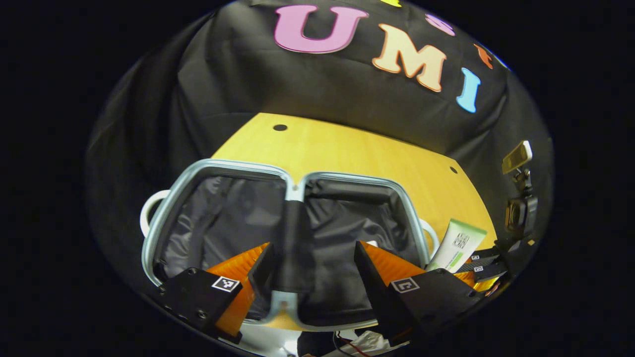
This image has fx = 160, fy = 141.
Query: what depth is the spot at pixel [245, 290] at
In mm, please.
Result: Approx. 65 mm.
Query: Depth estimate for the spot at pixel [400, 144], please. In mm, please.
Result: Approx. 620 mm.
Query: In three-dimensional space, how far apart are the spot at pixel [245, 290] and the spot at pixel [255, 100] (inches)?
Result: Approx. 26.6 in.
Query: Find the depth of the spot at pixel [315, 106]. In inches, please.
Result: Approx. 21.7 in.
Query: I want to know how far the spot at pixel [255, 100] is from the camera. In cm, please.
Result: Approx. 52.8 cm.
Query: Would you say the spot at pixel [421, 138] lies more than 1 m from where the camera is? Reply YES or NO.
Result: NO.
